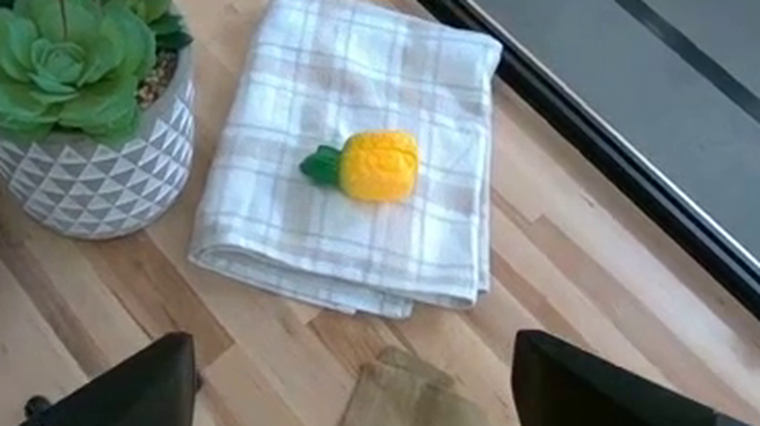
how far the cloth located at (357, 68) from gripper fingers
(in centimetres) Return JSON.
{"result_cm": 44.2}

